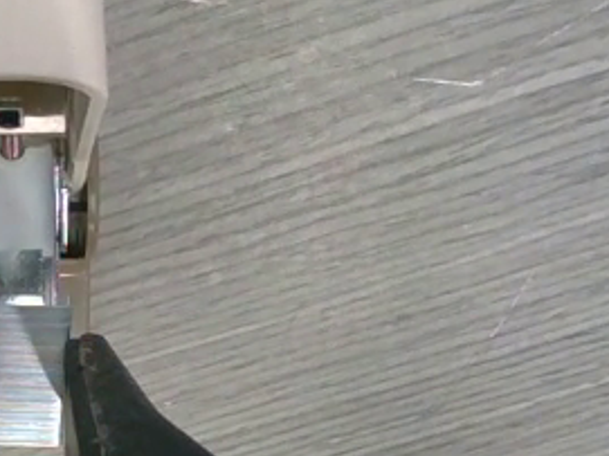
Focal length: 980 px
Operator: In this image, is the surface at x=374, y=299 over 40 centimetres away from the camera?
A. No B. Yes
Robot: A
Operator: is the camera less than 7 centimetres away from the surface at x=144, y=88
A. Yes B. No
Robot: B
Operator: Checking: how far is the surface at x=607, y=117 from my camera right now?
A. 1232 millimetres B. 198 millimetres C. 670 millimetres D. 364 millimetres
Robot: B
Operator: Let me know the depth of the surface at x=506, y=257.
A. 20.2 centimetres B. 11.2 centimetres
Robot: A
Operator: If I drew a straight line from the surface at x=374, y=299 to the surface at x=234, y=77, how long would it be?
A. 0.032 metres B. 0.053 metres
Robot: B
